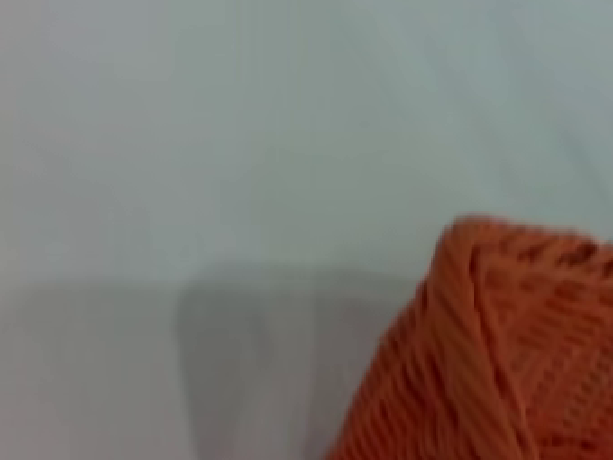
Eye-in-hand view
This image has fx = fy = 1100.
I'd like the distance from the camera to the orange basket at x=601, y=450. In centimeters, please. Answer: The orange basket at x=601, y=450 appears at a camera distance of 42.9 centimeters.
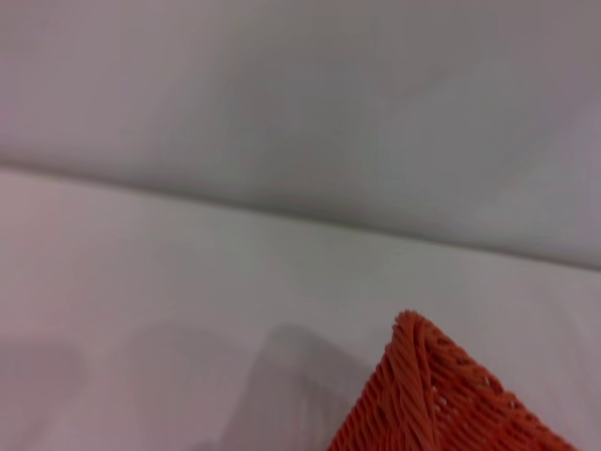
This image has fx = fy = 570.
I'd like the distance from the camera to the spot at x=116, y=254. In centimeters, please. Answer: The spot at x=116, y=254 appears at a camera distance of 38.0 centimeters.
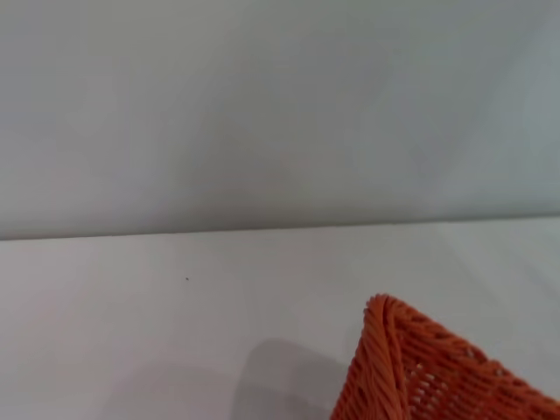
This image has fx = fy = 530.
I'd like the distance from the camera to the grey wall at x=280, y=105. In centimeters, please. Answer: The grey wall at x=280, y=105 appears at a camera distance of 41.4 centimeters.
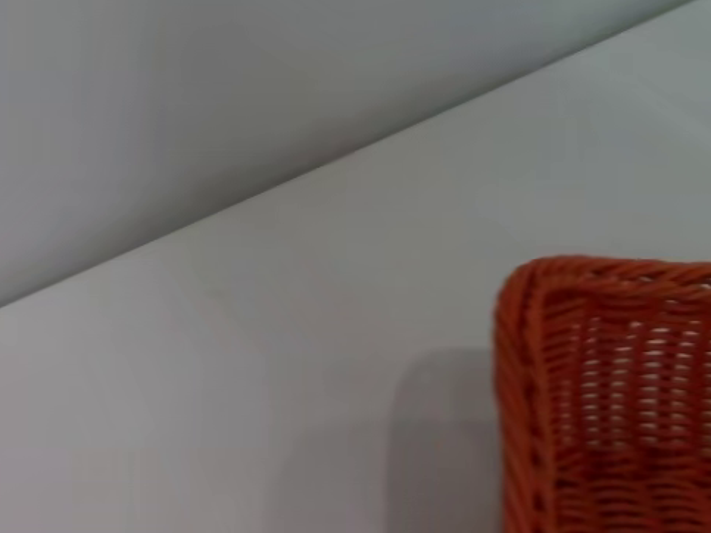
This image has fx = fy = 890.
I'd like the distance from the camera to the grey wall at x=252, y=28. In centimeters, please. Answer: The grey wall at x=252, y=28 appears at a camera distance of 43.0 centimeters.
